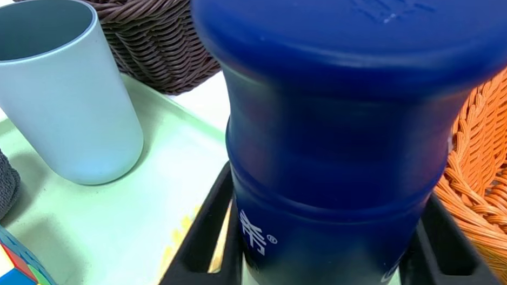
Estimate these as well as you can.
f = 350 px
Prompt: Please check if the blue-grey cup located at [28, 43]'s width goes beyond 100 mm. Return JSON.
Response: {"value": false}

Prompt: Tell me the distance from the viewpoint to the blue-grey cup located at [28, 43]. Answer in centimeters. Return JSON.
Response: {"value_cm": 21.2}

